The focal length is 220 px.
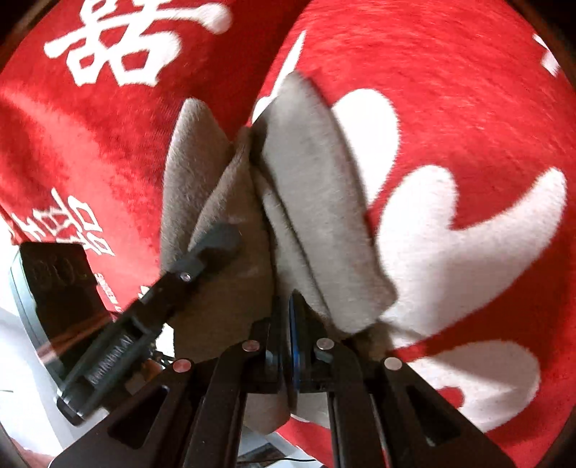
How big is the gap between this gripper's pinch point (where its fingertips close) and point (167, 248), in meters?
0.084

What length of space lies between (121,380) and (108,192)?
0.296 meters

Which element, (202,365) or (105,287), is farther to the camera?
(105,287)

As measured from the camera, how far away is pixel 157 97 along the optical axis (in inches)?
6.21

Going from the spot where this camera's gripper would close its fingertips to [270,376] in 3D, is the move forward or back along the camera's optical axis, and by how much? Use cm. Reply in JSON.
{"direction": "back", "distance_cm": 5.8}

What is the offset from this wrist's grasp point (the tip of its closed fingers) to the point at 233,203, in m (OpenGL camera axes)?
(-0.032, 0.063, -0.006)

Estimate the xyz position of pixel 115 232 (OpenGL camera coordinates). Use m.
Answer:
(-0.318, 0.024, -0.333)

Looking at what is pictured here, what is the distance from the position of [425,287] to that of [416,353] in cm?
3.6

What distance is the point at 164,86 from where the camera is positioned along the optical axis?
5.89 inches

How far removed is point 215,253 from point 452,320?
0.127m

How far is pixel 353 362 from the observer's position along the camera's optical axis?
0.070 m

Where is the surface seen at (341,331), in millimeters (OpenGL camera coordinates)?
(32, -46, -110)

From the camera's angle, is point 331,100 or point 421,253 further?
point 331,100

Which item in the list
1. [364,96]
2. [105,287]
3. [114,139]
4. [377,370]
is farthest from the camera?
[105,287]

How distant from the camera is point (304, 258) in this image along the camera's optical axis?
125 mm

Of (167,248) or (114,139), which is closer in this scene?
(167,248)

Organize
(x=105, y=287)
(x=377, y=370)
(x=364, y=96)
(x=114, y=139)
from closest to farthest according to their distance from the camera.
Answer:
(x=377, y=370)
(x=364, y=96)
(x=114, y=139)
(x=105, y=287)

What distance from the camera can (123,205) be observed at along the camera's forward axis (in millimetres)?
280

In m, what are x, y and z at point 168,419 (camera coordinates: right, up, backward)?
(-0.033, -0.050, -0.043)

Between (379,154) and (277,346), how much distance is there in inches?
3.91

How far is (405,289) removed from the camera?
0.301 ft

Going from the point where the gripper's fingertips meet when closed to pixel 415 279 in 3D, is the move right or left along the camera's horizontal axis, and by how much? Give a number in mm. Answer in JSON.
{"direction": "right", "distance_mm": 59}

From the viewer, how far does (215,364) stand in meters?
0.076

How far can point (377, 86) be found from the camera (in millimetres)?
83

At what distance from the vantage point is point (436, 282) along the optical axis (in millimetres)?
78
